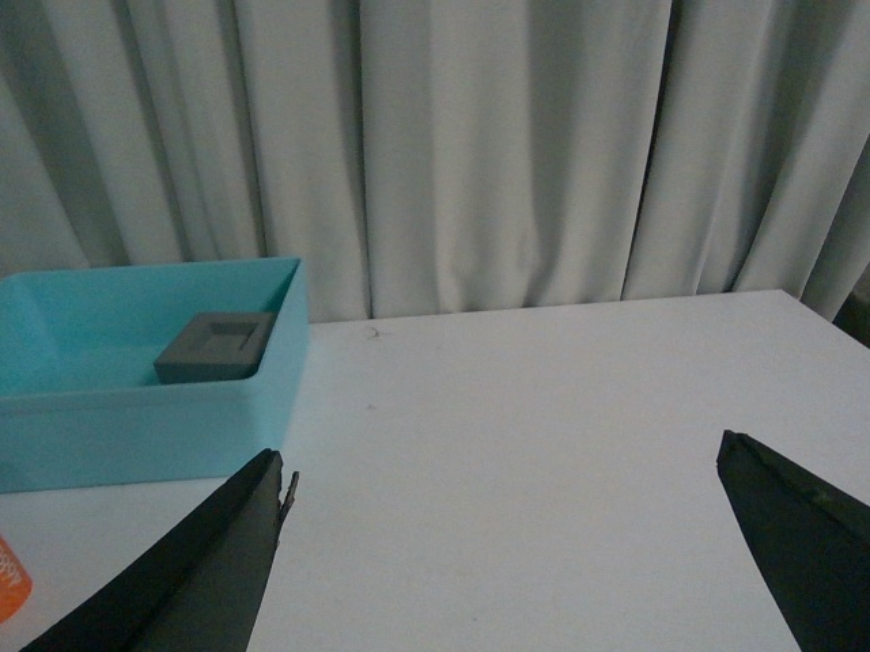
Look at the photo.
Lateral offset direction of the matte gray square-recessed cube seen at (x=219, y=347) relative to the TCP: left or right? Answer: left
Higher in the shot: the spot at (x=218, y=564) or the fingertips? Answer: the fingertips
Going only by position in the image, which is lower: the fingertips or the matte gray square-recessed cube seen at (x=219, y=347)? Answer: the fingertips
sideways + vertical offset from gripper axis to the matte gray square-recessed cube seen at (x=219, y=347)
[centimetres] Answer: left: 20, down: 19
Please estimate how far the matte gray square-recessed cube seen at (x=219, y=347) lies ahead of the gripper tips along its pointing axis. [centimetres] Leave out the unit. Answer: 34
